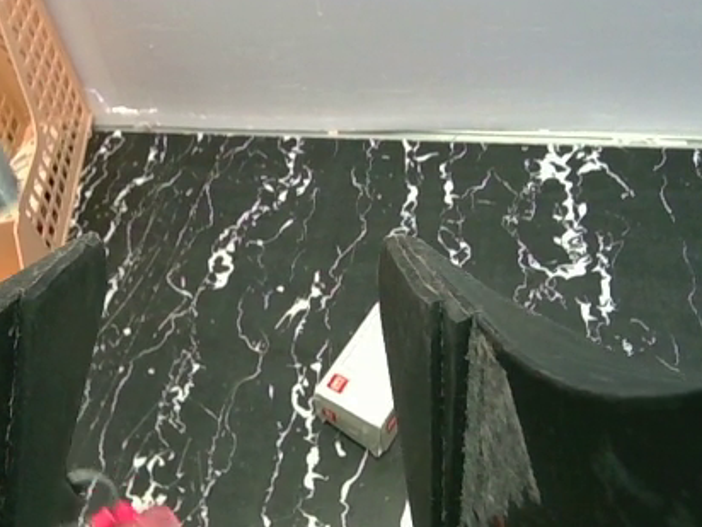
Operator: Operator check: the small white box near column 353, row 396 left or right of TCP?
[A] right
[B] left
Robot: A
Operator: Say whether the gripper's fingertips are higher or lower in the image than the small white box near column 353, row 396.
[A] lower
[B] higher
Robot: B
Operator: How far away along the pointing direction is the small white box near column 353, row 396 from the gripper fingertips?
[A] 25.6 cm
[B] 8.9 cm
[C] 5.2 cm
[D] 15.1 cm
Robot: B
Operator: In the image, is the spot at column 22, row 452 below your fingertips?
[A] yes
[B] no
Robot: A
